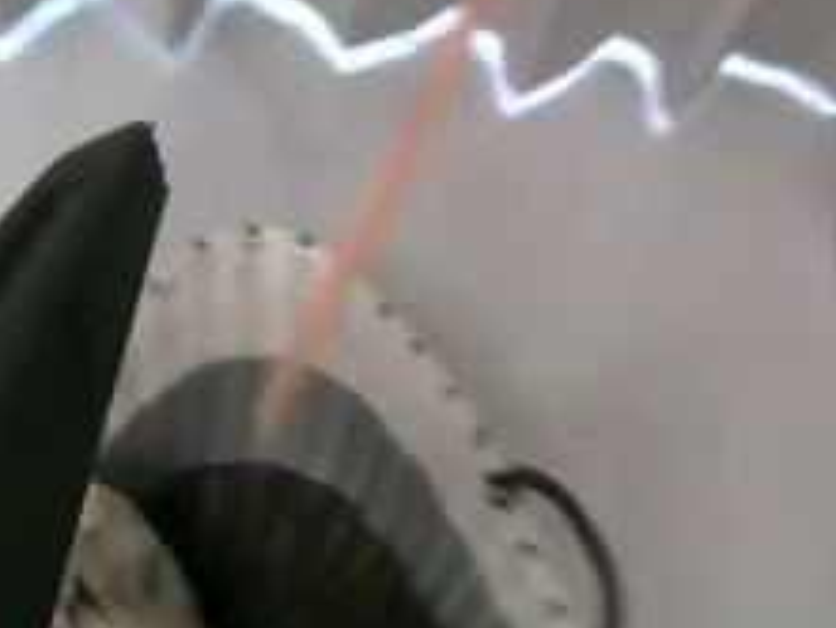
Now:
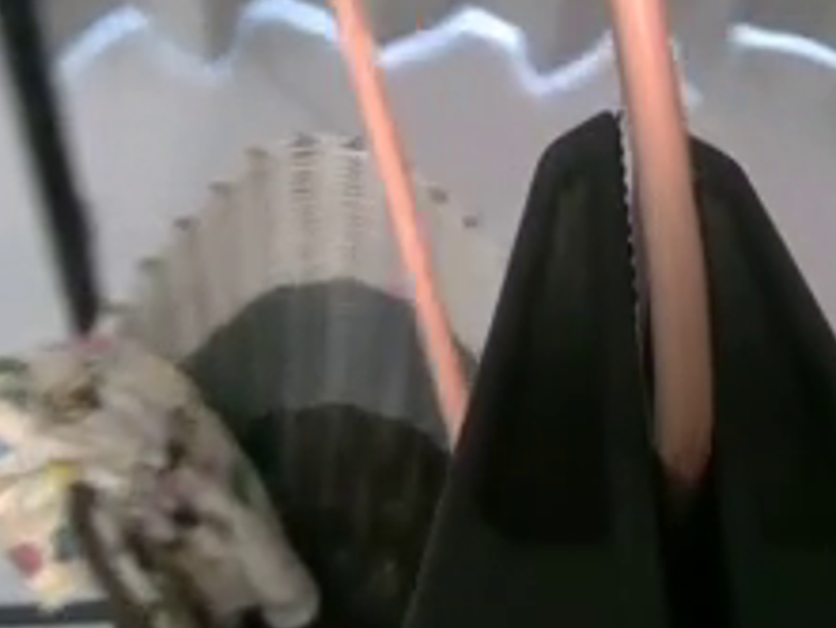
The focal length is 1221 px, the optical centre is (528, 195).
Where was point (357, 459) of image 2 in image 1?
[280, 513]
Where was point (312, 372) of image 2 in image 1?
[241, 430]
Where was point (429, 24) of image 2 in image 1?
[409, 26]
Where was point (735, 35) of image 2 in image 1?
[725, 66]
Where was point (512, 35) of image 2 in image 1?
[494, 47]
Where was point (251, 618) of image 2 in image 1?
out of view
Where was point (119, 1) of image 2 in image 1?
out of view
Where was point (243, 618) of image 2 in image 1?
out of view
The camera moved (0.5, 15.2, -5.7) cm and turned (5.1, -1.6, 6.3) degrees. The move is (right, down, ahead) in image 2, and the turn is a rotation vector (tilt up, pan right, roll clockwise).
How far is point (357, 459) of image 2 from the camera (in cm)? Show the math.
Match in image 1: (280, 513)
Lens distortion: small
Corrected for the turn = (280, 513) rotated by (-5.1, 1.6, -6.3) degrees = (352, 654)
Disparity in y = 654 - 459 = 195 px
Pixels from centre = 654 - 195 = 459 px
Depth = (focal length × move down - pixels from centre × move ahead) / disparity = (1221 × 15.2 - 459 × (-5.7)) / 195 = (18559.2 - (-2616.3)) / 195 = 21175.5 / 195 = 108.6 cm
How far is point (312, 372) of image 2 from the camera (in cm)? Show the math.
Match in image 1: (241, 430)
Lens distortion: small
Corrected for the turn = (241, 430) rotated by (-5.1, 1.6, -6.3) degrees = (305, 572)
Disparity in y = 572 - 372 = 200 px
Pixels from centre = 572 - 195 = 377 px
Depth = (focal length × move down - pixels from centre × move ahead) / disparity = (1221 × 15.2 - 377 × (-5.7)) / 200 = (18559.2 - (-2148.9)) / 200 = 20708.1 / 200 = 103.5 cm
